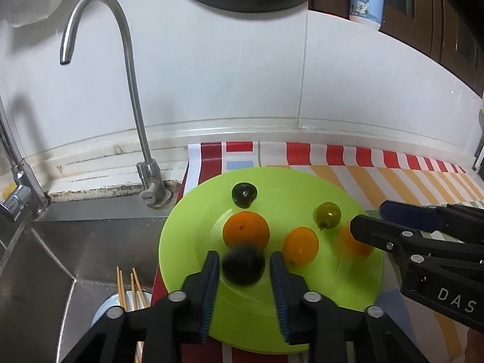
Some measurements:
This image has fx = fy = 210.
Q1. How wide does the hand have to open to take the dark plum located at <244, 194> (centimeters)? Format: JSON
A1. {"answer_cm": 2.7}

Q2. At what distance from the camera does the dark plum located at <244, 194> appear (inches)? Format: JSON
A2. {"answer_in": 9.0}

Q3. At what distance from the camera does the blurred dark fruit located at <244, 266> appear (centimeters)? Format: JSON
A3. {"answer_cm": 11.7}

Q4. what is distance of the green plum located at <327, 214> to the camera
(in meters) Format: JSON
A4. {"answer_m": 0.205}

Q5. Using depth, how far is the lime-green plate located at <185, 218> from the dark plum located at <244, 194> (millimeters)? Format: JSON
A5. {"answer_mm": 67}

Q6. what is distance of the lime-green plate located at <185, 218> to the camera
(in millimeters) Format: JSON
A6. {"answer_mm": 211}

